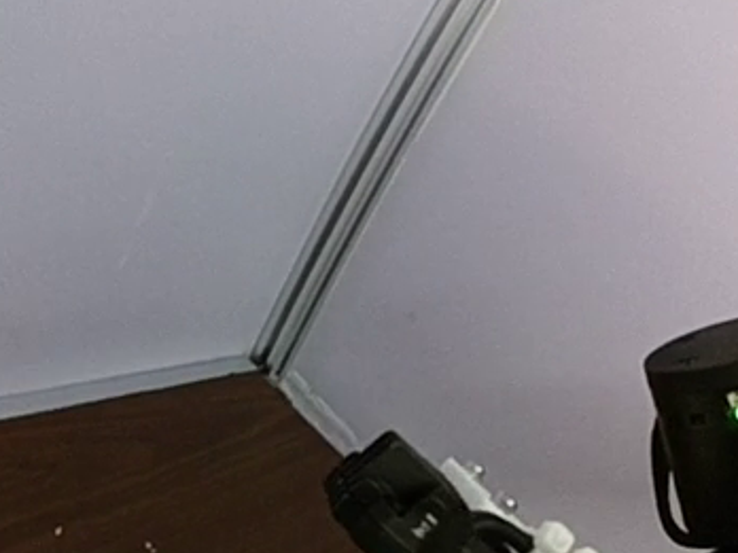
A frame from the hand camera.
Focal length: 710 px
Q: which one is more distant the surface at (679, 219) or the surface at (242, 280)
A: surface at (242, 280)
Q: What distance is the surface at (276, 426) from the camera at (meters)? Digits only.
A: 0.584
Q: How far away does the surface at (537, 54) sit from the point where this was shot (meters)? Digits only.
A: 0.552
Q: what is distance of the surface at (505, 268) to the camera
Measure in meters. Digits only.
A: 0.572
